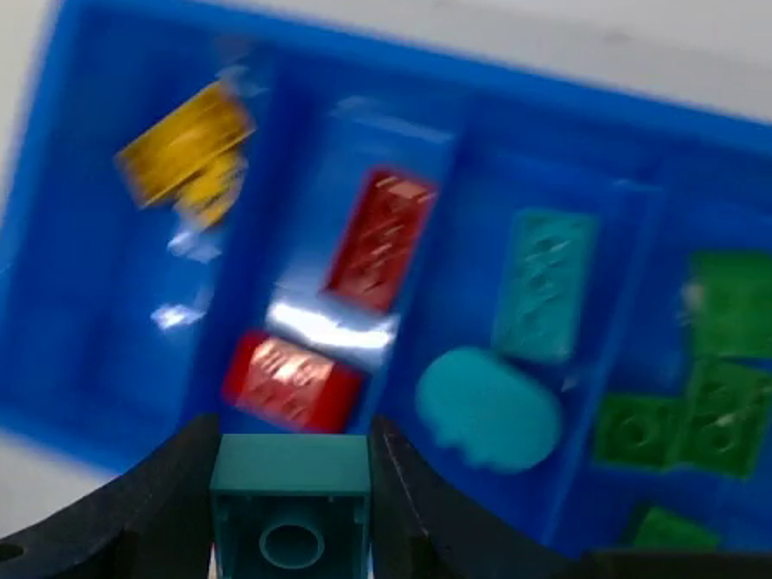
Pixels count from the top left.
- Is the 1 cm opening of the gripper wide enough for the red lego seen at <297, 389>? Yes or no?
- no
- Tell me if the yellow lego seen at <209, 125> is up or down from the red lego seen at <297, 389> in this photo.
- up
- Given a 1 cm finger opening, is the yellow lego seen at <209, 125> narrow enough? Yes or no?
- no
